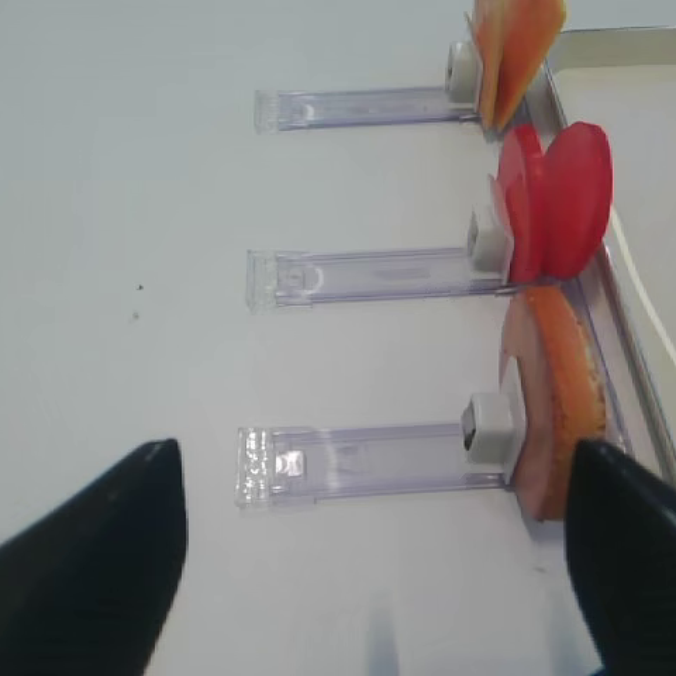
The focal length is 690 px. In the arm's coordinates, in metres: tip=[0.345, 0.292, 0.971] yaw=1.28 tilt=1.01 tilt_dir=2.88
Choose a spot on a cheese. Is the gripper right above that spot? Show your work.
Cheese: at (511, 49)
Spot straight below the gripper: (396, 664)
Gap right in the picture ≈ 0.081 m
Gap up in the picture ≈ 0.328 m
Picture right, in the arm's axes = (cos(yaw), sin(yaw)) = (cos(1.28), sin(1.28)) = (0.287, 0.958)
Picture up, in the arm's axes = (-sin(yaw), cos(yaw)) = (-0.958, 0.287)
Move = gap right × picture right + gap up × picture up = 0.081 × (0.287, 0.958) + 0.328 × (-0.958, 0.287) = (-0.291, 0.172) m
Goal = tip + move = (0.345, 0.292) + (-0.291, 0.172) = (0.054, 0.464) m
Length of the move = √((-0.291)² + 0.172²) = 0.338 m
Lined up (within 0.02 m)? 0.338 ≥ 0.02, so no
